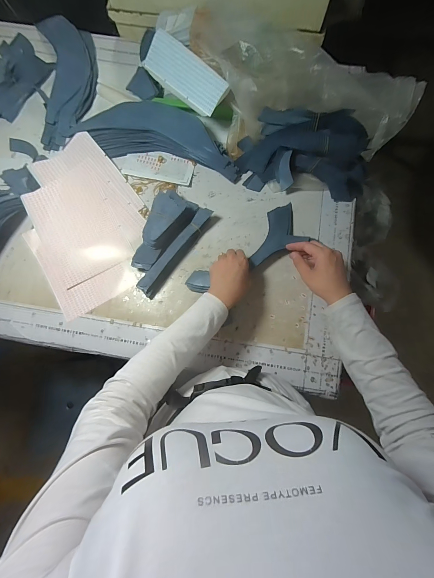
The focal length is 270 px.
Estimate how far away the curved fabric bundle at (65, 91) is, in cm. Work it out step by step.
Opposite edges: (59, 15), (63, 146)
Real size ~ 29.5 cm
Apparent size = sqrt((63 - 59)**2 + (146 - 15)**2) = 131 px
Depth = focal length * real size / apparent size = 270 * 29.5 / 131 = 60.8 cm
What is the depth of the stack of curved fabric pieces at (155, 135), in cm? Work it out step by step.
Opposite edges: (72, 133), (236, 166)
Real size ~ 34.8 cm
Apparent size = sqrt((236 - 72)**2 + (166 - 133)**2) = 167 px
Depth = focal length * real size / apparent size = 270 * 34.8 / 167 = 56.3 cm
